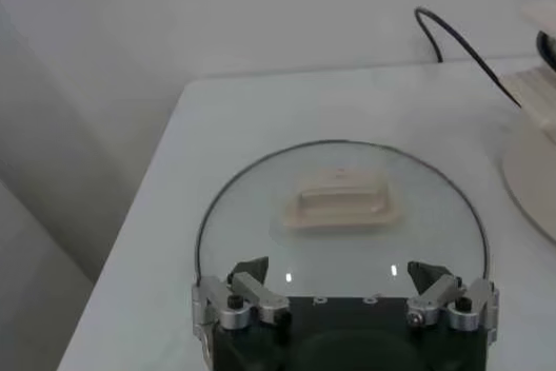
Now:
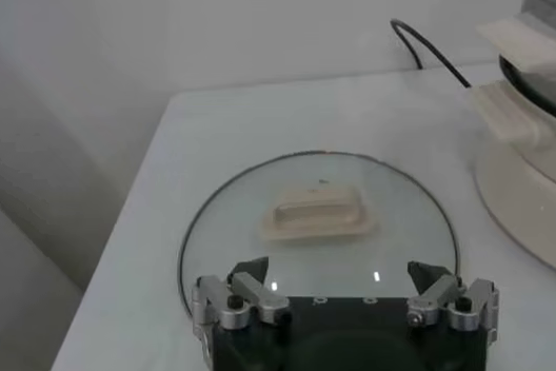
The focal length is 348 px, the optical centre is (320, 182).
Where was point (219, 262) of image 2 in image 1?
[238, 250]
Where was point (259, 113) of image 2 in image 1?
[277, 101]
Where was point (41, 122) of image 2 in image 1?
[56, 107]
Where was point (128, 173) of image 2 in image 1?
[142, 161]
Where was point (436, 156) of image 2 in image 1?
[461, 148]
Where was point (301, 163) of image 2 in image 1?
[321, 152]
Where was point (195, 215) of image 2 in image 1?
[212, 201]
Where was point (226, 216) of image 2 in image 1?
[245, 203]
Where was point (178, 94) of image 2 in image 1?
[194, 81]
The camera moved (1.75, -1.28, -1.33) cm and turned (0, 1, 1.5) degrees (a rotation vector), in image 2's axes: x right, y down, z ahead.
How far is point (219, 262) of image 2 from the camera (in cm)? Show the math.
In image 1: (238, 250)
Lens distortion: small
Corrected for the turn = (238, 250) rotated by (0, -1, -1.5) degrees = (233, 253)
Shift in x = 233 − 219 = 14 px
Pixels from centre = 233 − 320 = -87 px
Depth = (focal length × move right − pixels from centre × move ahead) ÷ shift = (348 × 1.75 − (-87) × (-1.33)) ÷ 14 = (609 − 115.71) ÷ 14 = 493.29 ÷ 14 = 35.2 cm
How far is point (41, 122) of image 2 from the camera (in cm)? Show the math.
In image 1: (56, 107)
Lens distortion: small
Corrected for the turn = (56, 107) rotated by (0, -1, -1.5) degrees = (44, 113)
Shift in y = 113 − 122 = -9 px, too small to triangulate
Depth ≈ 59.3 cm
